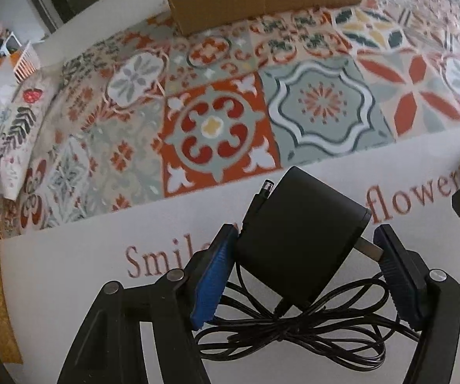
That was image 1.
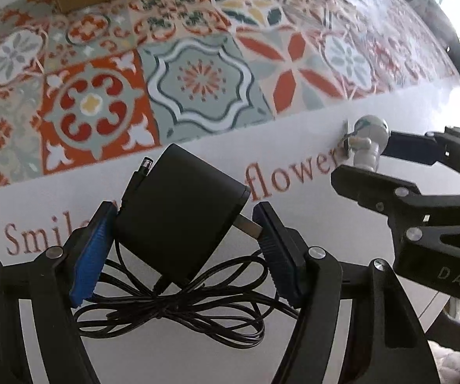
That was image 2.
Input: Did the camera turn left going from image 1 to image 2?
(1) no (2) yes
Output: (1) no
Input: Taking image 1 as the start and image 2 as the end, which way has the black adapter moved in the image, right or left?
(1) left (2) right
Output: (1) left
